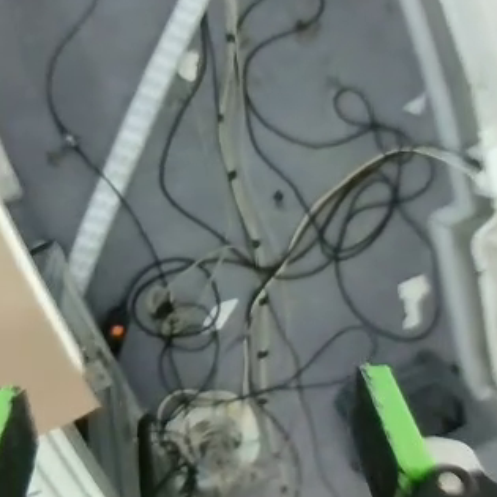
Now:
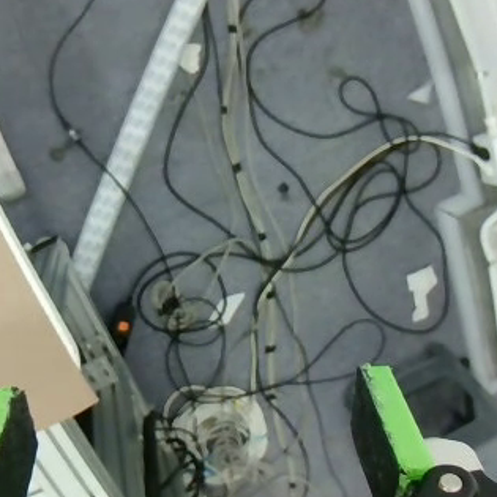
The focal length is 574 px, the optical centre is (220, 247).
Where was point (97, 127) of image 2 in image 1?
[94, 132]
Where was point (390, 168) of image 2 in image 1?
[383, 177]
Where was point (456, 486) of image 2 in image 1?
on the gripper
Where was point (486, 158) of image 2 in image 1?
[479, 169]
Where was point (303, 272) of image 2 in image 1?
[296, 279]
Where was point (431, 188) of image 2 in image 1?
[424, 198]
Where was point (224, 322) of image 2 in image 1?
[217, 328]
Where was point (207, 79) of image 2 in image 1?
[204, 87]
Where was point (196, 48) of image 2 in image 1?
[194, 56]
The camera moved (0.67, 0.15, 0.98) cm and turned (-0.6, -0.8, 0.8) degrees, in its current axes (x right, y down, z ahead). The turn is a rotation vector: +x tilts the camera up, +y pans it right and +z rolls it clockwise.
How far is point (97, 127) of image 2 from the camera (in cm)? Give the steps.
Match in image 1: (94, 132)
Lens distortion: small
With the camera's turn undone = (94, 132) rotated by (0.6, 0.8, -0.8) degrees = (100, 128)
Disparity in x = 100 - 97 = 3 px, too small to triangulate
Depth by eye ≈ 119.7 cm
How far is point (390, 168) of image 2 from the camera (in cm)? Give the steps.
Match in image 1: (383, 177)
Lens distortion: too large to triangulate
Depth by eye ≈ 135.3 cm
